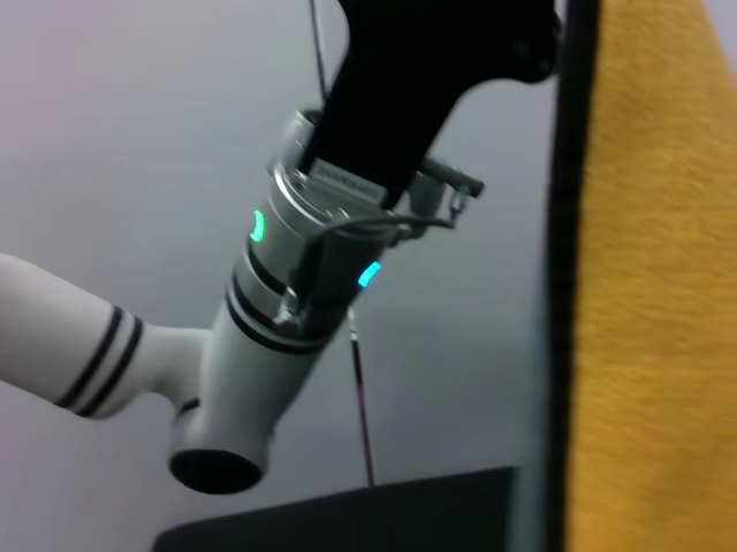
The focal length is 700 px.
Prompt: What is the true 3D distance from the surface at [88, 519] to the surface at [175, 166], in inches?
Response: Around 13.2 in

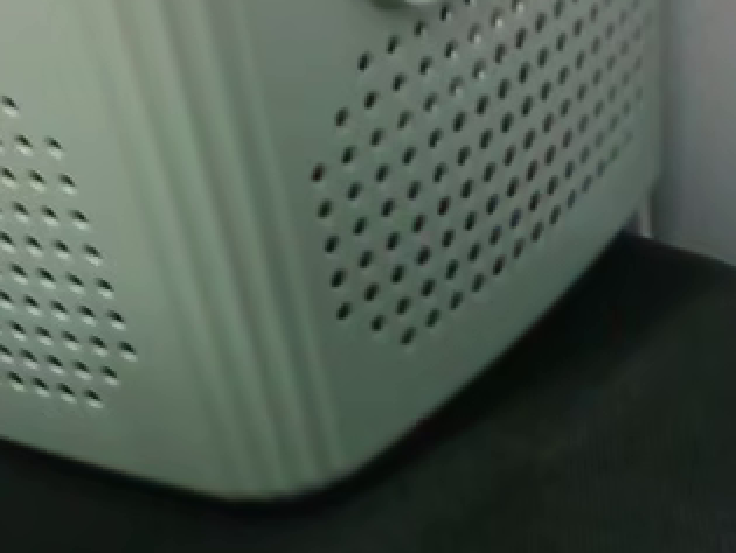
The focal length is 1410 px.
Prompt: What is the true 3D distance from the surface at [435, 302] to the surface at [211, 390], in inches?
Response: Around 2.6 in

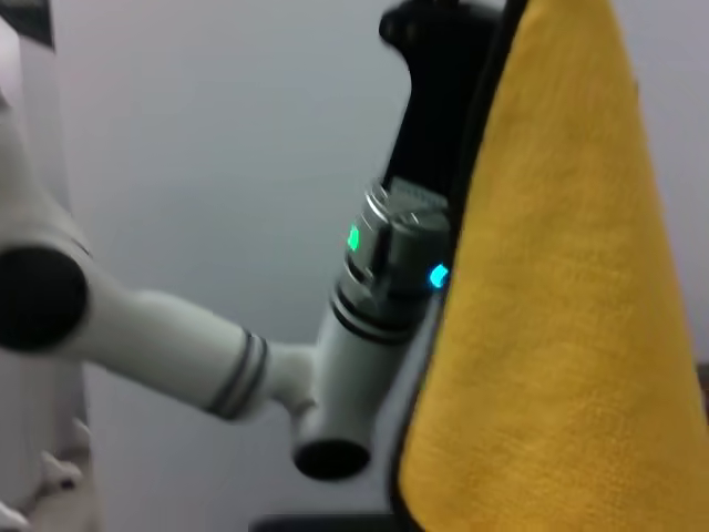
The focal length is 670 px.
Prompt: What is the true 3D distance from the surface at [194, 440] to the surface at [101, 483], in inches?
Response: Around 4.8 in

